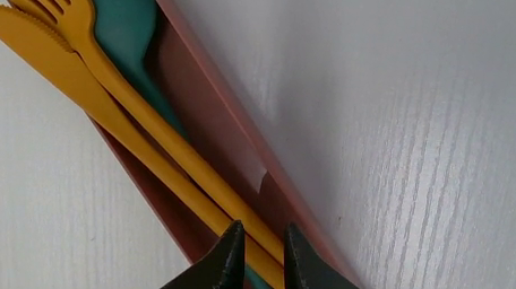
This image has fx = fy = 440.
### Using only one horizontal arrow key, which one, left or right, walks a crosshair from the teal spoon at pixel (x=127, y=9) onto the utensil at pixel (x=34, y=42)?
left

### With pixel x growing to the right, is the x of the teal spoon at pixel (x=127, y=9) minus the x of the utensil at pixel (x=34, y=42) positive or negative?
positive

